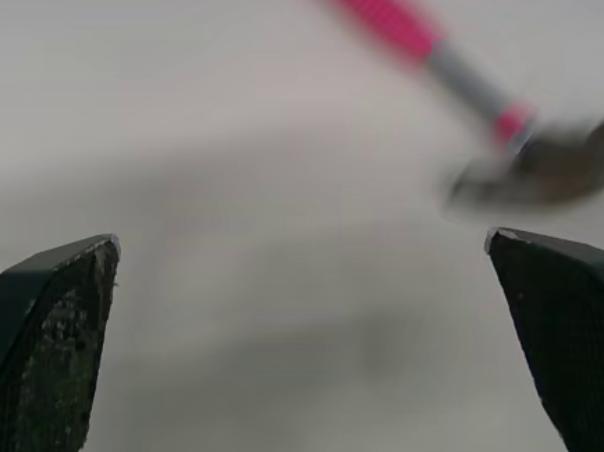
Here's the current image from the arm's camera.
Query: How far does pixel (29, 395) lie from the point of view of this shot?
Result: That's 63 millimeters.
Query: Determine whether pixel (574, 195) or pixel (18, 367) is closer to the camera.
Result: Pixel (18, 367), I think.
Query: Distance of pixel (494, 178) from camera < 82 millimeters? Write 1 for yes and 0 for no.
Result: 0
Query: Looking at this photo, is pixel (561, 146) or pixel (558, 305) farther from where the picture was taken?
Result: Looks like pixel (561, 146).
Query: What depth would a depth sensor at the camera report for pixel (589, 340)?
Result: Depth: 78 millimeters.
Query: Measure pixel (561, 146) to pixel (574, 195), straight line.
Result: I'd say 15 millimeters.
